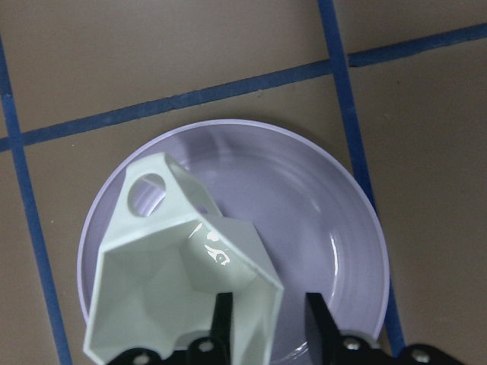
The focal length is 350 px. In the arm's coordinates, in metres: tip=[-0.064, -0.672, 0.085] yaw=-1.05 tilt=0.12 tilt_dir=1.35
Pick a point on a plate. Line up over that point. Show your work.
Plate: at (319, 198)
Going straight down, the gripper lands at: (273, 287)
Offset right in the picture ≈ 0.030 m
Offset up in the picture ≈ 0.046 m
Picture right, in the arm's axes = (cos(yaw), sin(yaw)) = (cos(-1.05), sin(-1.05)) = (0.498, -0.867)
Picture up, in the arm's axes = (-sin(yaw), cos(yaw)) = (0.867, 0.498)
Move = offset right · picture right + offset up · picture up = 0.030 · (0.498, -0.867) + 0.046 · (0.867, 0.498) = (0.055, -0.003) m
Goal = tip + move = (-0.064, -0.672) + (0.055, -0.003) = (-0.009, -0.675) m
Distance to move = √(0.055² + (-0.003)²) = 0.055 m
Already lined up (within 0.02 m)? 0.055 ≥ 0.02, so no
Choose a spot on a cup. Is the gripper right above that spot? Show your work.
Cup: at (176, 282)
Going straight down, the gripper lands at: (273, 287)
Offset right in the picture ≈ -0.060 m
Offset up in the picture ≈ -0.005 m
Picture right, in the arm's axes = (cos(yaw), sin(yaw)) = (cos(-1.05), sin(-1.05)) = (0.498, -0.867)
Picture up, in the arm's axes = (-sin(yaw), cos(yaw)) = (0.867, 0.498)
Move = offset right · picture right + offset up · picture up = -0.060 · (0.498, -0.867) + (-0.005) · (0.867, 0.498) = (-0.034, 0.050) m
Goal = tip + move = (-0.064, -0.672) + (-0.034, 0.050) = (-0.098, -0.622) m
Distance to move = √((-0.034)² + 0.050²) = 0.060 m
Lined up (within 0.02 m)? 0.060 ≥ 0.02, so no
